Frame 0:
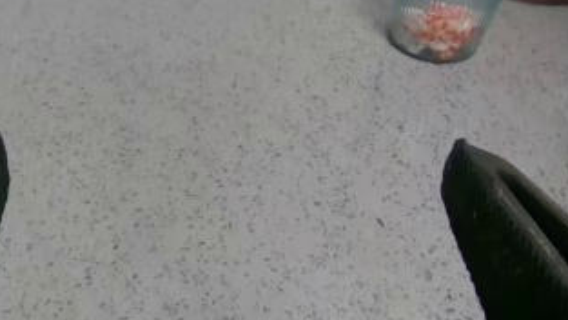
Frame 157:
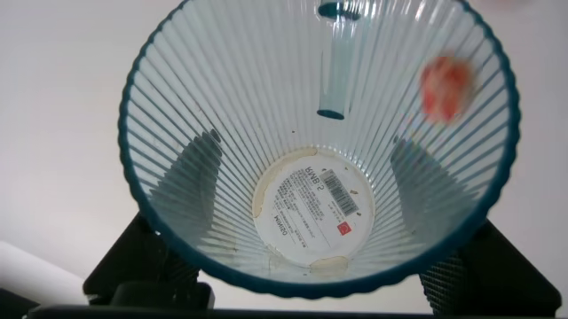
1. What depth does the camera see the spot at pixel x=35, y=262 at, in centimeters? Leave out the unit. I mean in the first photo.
30.9
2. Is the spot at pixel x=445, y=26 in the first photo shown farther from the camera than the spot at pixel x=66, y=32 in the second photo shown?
yes
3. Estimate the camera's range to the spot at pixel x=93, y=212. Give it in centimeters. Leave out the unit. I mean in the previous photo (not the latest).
34.1
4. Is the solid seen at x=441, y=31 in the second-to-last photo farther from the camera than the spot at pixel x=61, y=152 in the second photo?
yes
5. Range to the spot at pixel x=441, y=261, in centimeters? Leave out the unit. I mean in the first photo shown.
34.9
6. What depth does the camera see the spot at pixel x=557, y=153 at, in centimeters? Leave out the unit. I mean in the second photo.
32.6
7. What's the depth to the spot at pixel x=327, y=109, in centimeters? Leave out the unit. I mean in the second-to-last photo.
43.8
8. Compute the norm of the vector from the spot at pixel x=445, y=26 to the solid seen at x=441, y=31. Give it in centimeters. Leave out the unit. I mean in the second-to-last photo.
0.5
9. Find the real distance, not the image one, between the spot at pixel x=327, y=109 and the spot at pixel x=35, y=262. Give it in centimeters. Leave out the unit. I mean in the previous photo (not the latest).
23.2
